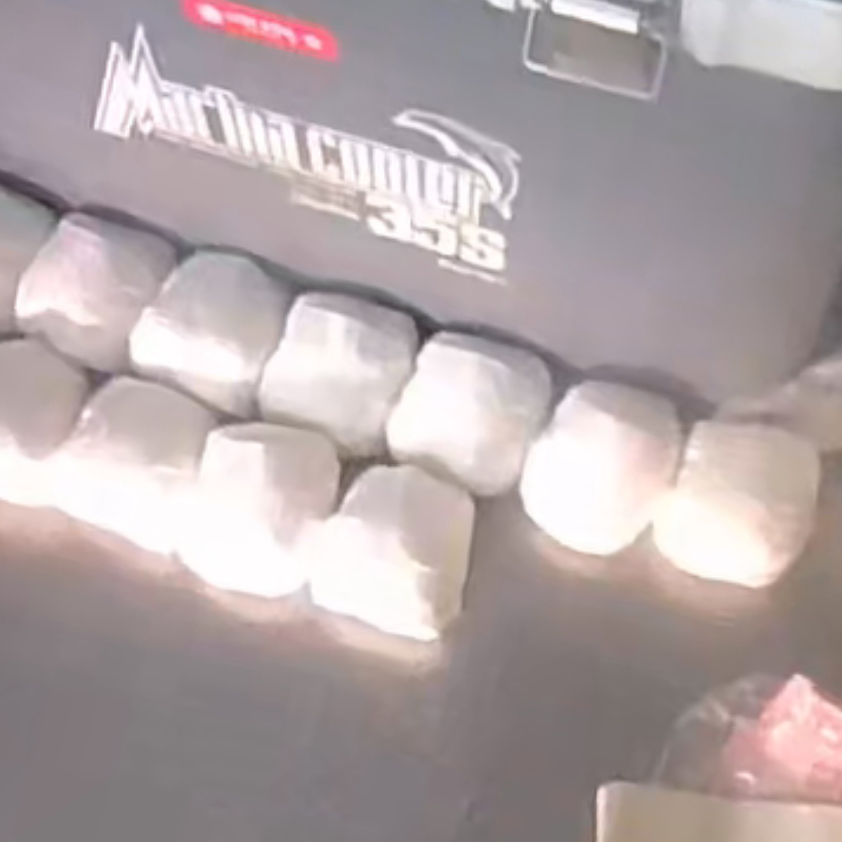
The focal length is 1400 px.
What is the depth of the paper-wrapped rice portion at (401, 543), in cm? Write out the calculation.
Edges: (426, 471), (366, 629)
True span: about 8.2 cm
Apparent span = sqrt((426 - 366)^2 + (629 - 471)^2) = 169 px
Depth = focal length * true span / apparent span = 1400 * 8.2 / 169 = 67.9 cm
